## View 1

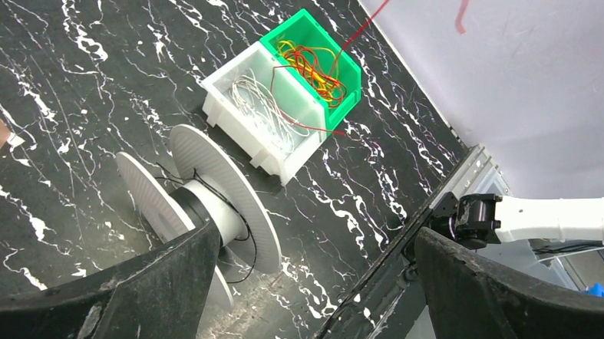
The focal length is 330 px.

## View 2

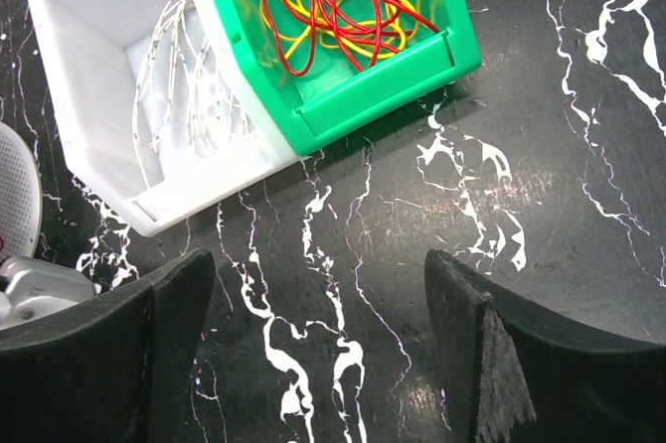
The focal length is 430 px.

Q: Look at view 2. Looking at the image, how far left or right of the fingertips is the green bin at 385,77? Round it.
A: right 4 centimeters
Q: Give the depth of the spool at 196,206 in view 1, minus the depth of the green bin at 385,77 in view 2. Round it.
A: 9 centimeters
